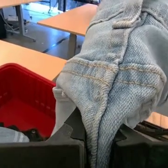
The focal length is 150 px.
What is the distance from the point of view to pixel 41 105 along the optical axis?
2.306 feet

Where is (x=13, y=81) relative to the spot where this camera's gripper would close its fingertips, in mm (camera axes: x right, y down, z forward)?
(-334, -32, 576)

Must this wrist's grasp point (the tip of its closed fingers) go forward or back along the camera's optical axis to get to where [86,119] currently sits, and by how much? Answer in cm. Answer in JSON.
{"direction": "back", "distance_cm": 3.5}

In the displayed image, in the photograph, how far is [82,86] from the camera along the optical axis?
8.7cm

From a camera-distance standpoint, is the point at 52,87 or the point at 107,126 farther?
the point at 52,87

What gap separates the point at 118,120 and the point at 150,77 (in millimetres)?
28

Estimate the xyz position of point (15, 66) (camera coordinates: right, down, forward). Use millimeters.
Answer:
(-302, -77, 645)

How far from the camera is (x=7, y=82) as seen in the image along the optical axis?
665 mm

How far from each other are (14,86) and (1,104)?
9.9cm

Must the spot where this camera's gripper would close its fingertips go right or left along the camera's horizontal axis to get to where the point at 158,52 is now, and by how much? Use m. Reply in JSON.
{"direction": "right", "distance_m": 0.040}

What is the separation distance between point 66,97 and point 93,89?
28mm

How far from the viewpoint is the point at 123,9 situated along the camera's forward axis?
95mm

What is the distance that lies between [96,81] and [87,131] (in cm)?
2.7

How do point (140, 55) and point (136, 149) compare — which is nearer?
point (136, 149)

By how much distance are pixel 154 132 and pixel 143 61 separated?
2.578 feet

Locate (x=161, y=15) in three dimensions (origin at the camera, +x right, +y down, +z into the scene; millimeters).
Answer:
(46, -41, 92)

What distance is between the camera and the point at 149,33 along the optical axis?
8.8 cm

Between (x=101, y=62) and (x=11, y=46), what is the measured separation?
4.119 feet

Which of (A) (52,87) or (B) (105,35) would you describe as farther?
(A) (52,87)

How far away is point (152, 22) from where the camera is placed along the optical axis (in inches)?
3.56

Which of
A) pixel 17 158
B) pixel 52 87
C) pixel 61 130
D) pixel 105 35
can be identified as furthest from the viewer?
pixel 52 87

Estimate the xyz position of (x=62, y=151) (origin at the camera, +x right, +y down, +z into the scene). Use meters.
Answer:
(-0.005, 0.016, 0.035)

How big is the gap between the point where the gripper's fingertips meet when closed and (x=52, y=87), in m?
0.531

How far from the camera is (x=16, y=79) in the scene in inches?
26.51

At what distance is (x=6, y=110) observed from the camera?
689mm

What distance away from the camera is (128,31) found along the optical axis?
8.6cm

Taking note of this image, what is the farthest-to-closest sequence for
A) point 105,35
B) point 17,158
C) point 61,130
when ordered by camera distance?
1. point 105,35
2. point 61,130
3. point 17,158
